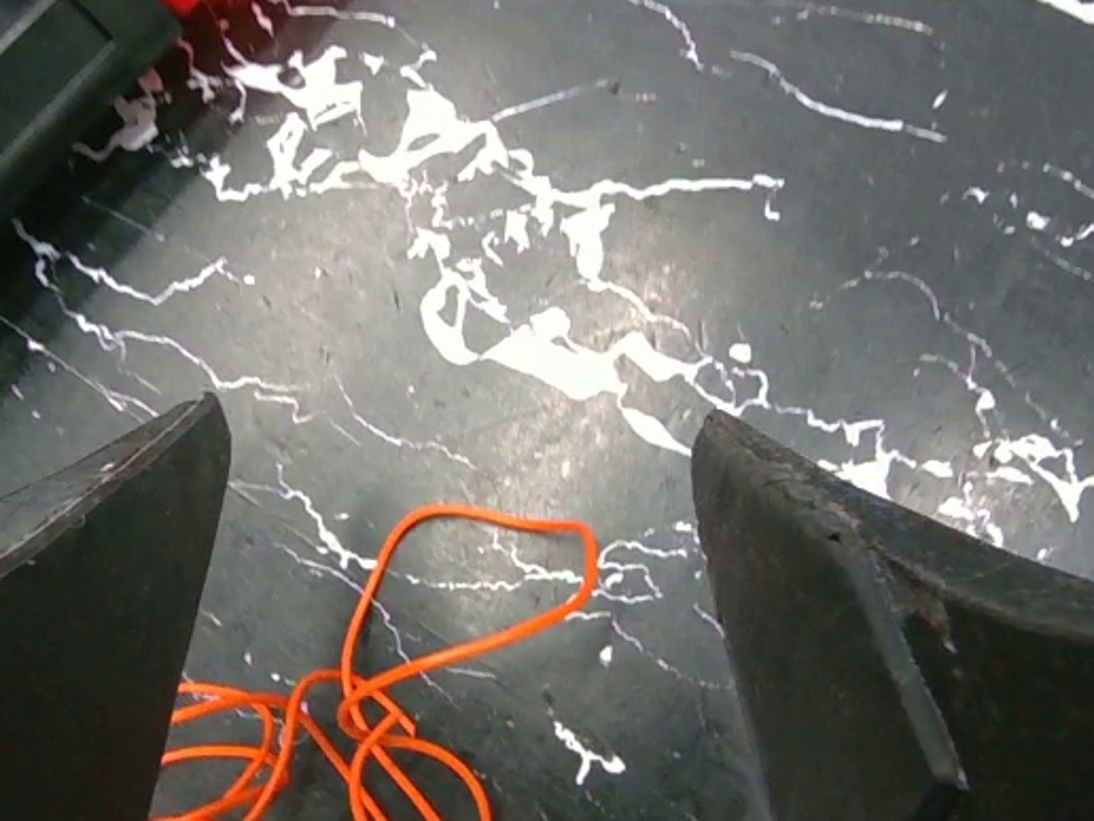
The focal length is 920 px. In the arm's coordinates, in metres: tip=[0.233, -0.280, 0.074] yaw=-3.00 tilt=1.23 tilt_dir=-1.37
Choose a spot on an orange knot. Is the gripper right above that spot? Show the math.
Orange knot: at (386, 737)
Spot straight below the gripper: (493, 490)
Error right in the picture ≈ -0.022 m
Error up in the picture ≈ -0.051 m
Picture right, in the arm's axes = (cos(yaw), sin(yaw)) = (cos(-3.00), sin(-3.00)) = (-0.990, -0.141)
Picture up, in the arm's axes = (-sin(yaw), cos(yaw)) = (0.141, -0.990)
Move = error right × picture right + error up × picture up = -0.022 × (-0.990, -0.141) + (-0.051) × (0.141, -0.990) = (0.015, 0.054) m
Target = tip + move = (0.233, -0.280) + (0.015, 0.054) = (0.248, -0.226) m
Distance to move = √(0.015² + 0.054²) = 0.056 m
Lined up (within 0.02 m)? 0.056 ≥ 0.02, so no
